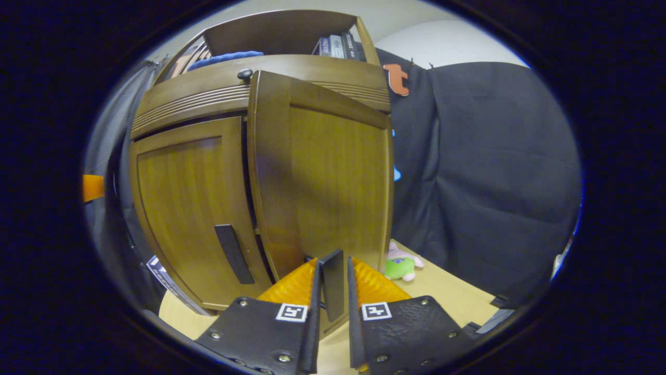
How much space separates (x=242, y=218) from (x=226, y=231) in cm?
3.8

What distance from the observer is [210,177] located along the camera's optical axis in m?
0.204

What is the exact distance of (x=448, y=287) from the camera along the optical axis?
1.356 ft

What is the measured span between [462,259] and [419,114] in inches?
42.83

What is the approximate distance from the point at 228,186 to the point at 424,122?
3.428 feet

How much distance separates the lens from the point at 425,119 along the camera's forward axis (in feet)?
2.710

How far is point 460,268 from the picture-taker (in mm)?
787

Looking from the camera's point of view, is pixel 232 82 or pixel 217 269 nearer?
pixel 232 82

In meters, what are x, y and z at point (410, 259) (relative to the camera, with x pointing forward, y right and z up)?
(0.538, 0.288, -0.290)

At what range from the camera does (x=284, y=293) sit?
84mm

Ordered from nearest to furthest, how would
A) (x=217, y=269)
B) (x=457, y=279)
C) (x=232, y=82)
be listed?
(x=232, y=82) → (x=217, y=269) → (x=457, y=279)

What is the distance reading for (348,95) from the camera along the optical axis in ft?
0.817

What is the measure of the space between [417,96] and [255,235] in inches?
45.02

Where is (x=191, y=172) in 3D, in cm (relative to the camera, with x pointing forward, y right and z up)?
(18.8, -22.3, 3.4)

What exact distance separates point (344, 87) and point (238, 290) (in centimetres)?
50.6

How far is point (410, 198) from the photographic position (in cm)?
89.1

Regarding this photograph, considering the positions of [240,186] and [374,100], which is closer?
[240,186]

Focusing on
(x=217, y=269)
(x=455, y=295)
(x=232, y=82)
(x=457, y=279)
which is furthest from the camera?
(x=457, y=279)

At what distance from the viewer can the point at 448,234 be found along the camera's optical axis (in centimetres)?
91.1

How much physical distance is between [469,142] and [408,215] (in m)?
0.633

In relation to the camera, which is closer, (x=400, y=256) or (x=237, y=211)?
(x=237, y=211)

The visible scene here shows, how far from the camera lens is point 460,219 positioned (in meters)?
0.813

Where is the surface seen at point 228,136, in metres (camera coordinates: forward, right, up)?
(0.201, -0.158, 0.094)
